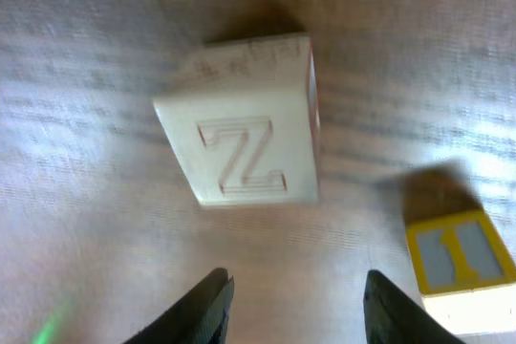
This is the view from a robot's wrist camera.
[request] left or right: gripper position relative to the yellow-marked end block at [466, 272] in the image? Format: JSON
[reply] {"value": "left"}
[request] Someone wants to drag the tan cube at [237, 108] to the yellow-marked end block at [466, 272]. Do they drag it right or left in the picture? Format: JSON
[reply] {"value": "right"}
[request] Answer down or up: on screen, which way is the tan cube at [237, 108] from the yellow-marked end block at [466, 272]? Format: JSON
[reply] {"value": "up"}
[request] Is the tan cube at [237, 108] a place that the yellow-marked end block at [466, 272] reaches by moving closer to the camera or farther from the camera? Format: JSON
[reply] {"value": "closer"}
